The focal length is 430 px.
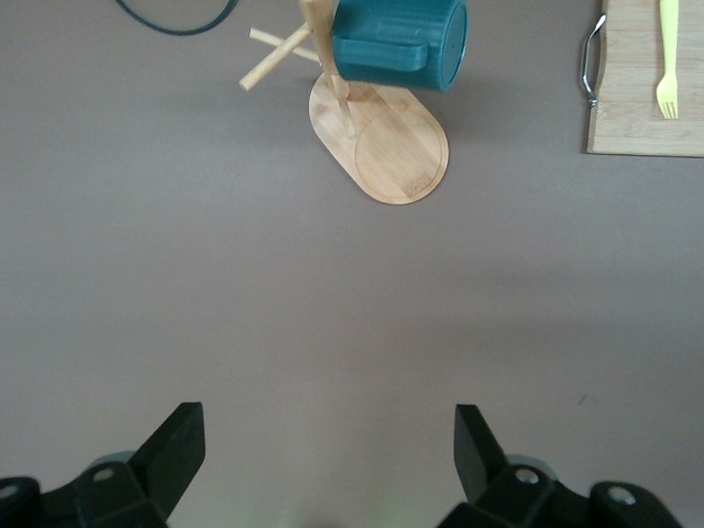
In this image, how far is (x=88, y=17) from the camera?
0.594m

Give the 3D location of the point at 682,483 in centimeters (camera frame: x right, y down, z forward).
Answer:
(50.3, 33.0, 65.2)

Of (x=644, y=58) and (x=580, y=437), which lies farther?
(x=580, y=437)

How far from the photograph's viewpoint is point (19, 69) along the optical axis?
0.606m

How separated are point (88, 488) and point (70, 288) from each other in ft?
2.167

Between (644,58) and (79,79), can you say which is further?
(79,79)

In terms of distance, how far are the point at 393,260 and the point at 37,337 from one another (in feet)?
1.851

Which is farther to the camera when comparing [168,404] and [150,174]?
[168,404]

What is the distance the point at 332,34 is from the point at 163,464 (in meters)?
0.346

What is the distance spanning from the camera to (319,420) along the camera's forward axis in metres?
0.661

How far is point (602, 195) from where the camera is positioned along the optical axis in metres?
0.600

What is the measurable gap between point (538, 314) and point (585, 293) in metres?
0.074

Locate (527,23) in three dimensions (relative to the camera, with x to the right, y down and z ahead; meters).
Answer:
(0.233, -0.333, 0.573)

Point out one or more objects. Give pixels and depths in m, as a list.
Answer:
- cup (398,47): 0.334 m

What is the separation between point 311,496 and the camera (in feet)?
2.227

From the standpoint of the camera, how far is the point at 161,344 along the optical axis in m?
0.653

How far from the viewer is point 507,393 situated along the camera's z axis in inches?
25.33

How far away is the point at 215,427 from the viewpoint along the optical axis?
669 millimetres
